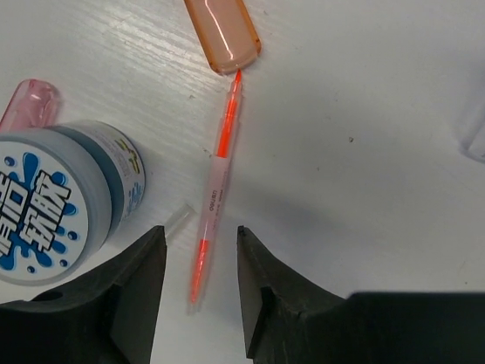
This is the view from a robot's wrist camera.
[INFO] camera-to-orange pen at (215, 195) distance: 195 mm
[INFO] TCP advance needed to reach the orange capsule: 83 mm
